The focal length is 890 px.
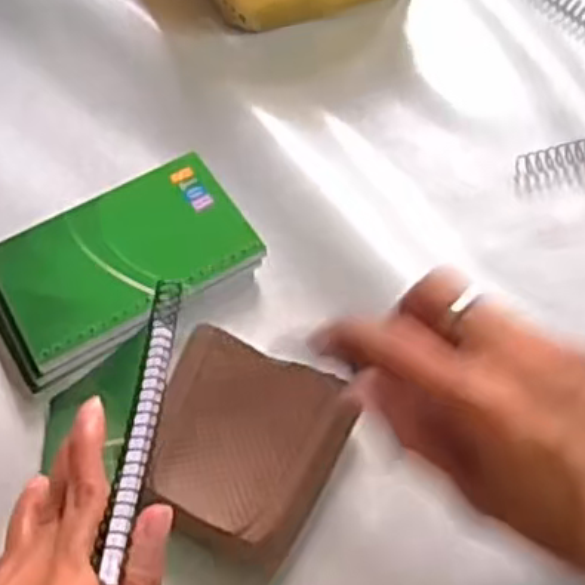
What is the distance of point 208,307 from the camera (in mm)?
484

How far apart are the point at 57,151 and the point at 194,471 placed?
0.229 m

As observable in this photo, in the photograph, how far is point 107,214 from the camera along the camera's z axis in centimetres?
48.3

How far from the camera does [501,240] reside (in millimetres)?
500

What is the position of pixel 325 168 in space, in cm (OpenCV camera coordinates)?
(1.9, -7.4, 52.5)

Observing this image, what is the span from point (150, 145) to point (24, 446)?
0.635 ft

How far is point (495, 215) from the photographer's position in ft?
1.671

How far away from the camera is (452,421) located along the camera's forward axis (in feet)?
1.080

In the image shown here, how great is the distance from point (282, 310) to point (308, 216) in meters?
0.061

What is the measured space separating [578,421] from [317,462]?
130 mm

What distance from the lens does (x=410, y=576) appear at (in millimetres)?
407

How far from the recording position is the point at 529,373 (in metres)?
0.329

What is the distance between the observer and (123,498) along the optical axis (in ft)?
1.093

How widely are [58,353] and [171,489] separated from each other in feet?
0.298

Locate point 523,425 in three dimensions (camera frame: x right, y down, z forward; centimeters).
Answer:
(7.6, 4.3, 31.5)

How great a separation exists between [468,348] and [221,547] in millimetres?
141

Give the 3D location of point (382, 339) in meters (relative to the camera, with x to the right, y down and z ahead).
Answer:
(0.033, 0.017, 0.347)

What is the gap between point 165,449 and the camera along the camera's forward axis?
42.1cm
